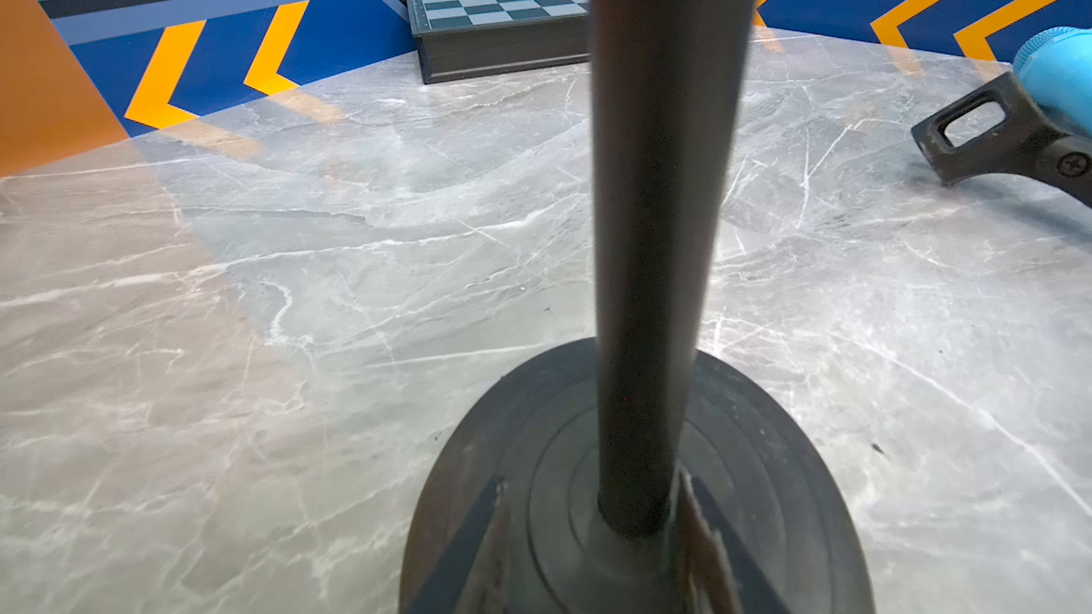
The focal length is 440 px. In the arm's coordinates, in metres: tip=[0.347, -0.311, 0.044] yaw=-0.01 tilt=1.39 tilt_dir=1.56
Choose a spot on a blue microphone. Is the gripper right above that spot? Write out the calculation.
Blue microphone: at (1072, 71)
Where the gripper would land: (596, 494)
Gap right in the image: about 0.317 m
Gap up in the image: about 0.252 m
Image right, in the arm's axes = (cos(yaw), sin(yaw)) = (cos(-0.01), sin(-0.01)) = (1.000, -0.010)
Image up, in the arm's axes = (-sin(yaw), cos(yaw)) = (0.010, 1.000)
Move = gap right * image right + gap up * image up = 0.317 * (1.000, -0.010) + 0.252 * (0.010, 1.000) = (0.320, 0.249) m
New position = tip + move = (0.347, -0.311) + (0.320, 0.249) = (0.667, -0.062) m
Length of the move = sqrt(0.320^2 + 0.249^2) = 0.405 m
Lined up (within 0.02 m)? 0.405 >= 0.02, so no
